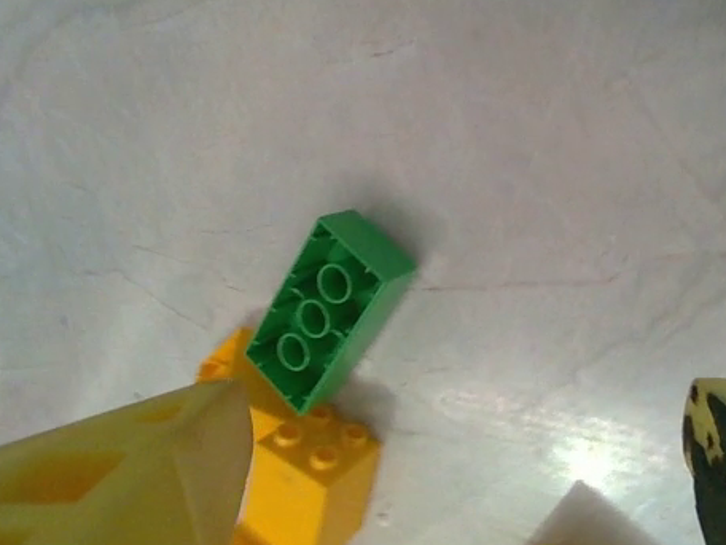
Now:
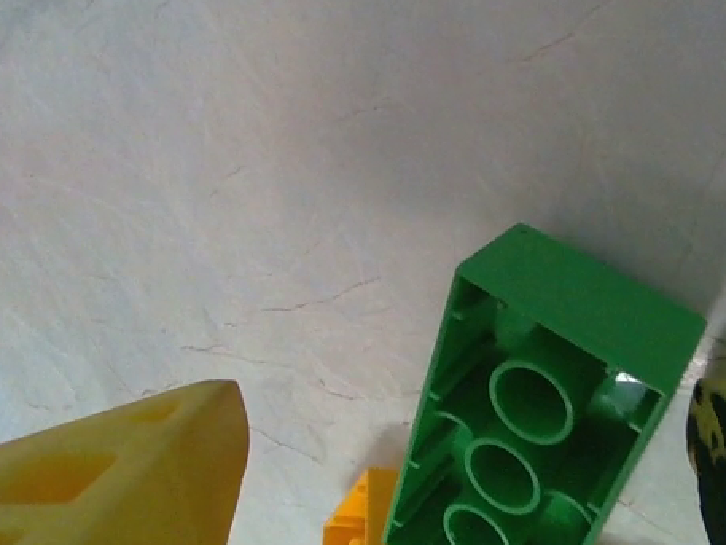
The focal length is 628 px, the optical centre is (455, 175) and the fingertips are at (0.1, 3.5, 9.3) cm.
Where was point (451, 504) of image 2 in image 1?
[286, 333]
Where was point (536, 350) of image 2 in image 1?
[342, 261]
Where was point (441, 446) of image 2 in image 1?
[288, 306]
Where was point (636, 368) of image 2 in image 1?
[376, 270]
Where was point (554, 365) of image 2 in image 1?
[348, 268]
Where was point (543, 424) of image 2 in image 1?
[337, 294]
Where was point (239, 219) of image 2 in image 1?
[203, 174]
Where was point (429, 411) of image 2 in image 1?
[286, 287]
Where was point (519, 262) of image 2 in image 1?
[347, 222]
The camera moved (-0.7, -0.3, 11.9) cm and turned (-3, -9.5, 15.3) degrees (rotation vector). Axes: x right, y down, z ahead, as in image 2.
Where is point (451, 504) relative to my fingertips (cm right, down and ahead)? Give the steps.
Same point in image 1: (286, 333)
Lens distortion: small
Corrected for the turn = (286, 333) rotated by (3, 9.5, -15.3) degrees = (435, 319)
Shift in y = 319 - 504 = -185 px
Pixels from centre = 319 - 175 = 144 px
Depth = (focal length * move down - pixels from centre * move ahead) / shift = (628 * (-0.3) - 144 * 11.9) / (-185) = (-188.4 - 1713.6) / (-185) = -1902 / (-185) = 10.3 cm
Right of the camera = (x - centre x) * depth / focal length = (451 - 455) * 10.3 / 628 = -0.1 cm
Down from the camera = (y - centre y) * depth / focal length = (504 - 175) * 10.3 / 628 = 5.4 cm
From the fingertips = (right, down, depth) - fingertips = (-0.1, 5.4, 10.3) - (0.1, 3.5, 9.3) = (-0.2, 1.9, 1.0) cm
Between the fingers? no
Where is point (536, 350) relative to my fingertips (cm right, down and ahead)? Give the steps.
Same point in image 1: (342, 261)
Lens distortion: small
Corrected for the turn = (342, 261) rotated by (3, 9.5, -15.3) degrees = (468, 240)
Shift in y = 240 - 350 = -110 px
Pixels from centre = 240 - 175 = 65 px
Depth = (focal length * move down - pixels from centre * move ahead) / shift = (628 * (-0.3) - 65 * 11.9) / (-110) = (-188.4 - 773.5) / (-110) = -961.9 / (-110) = 8.7 cm
Right of the camera = (x - centre x) * depth / focal length = (536 - 455) * 8.7 / 628 = 1.1 cm
Down from the camera = (y - centre y) * depth / focal length = (350 - 175) * 8.7 / 628 = 2.4 cm
From the fingertips = (right, down, depth) - fingertips = (1.1, 2.4, 8.7) - (0.1, 3.5, 9.3) = (1.0, -1.1, -0.6) cm
Between the fingers? maybe
